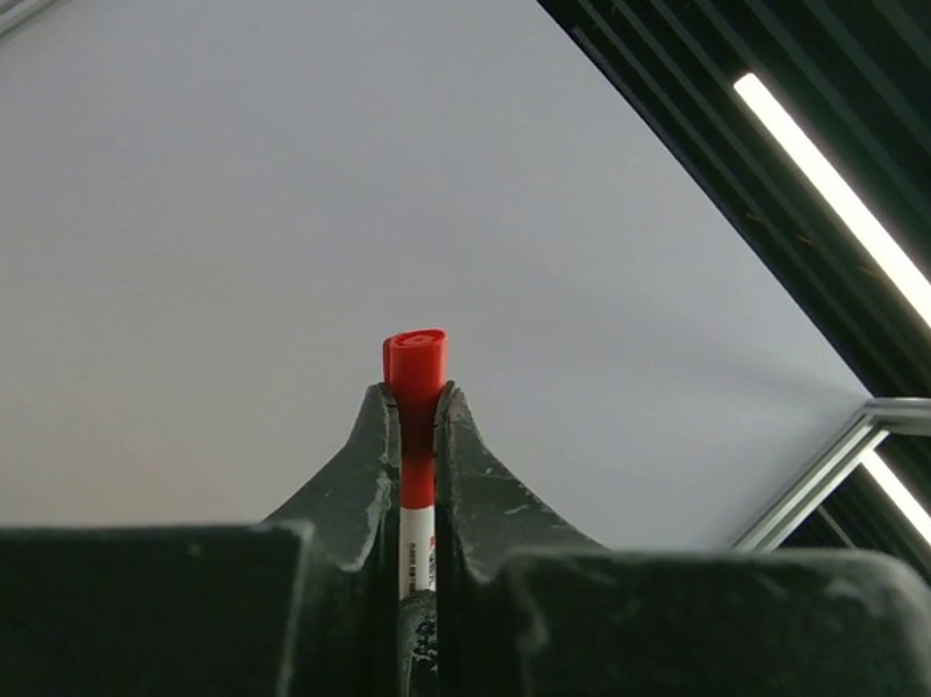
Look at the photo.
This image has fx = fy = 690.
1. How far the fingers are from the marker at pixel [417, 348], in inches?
about 0.6 in
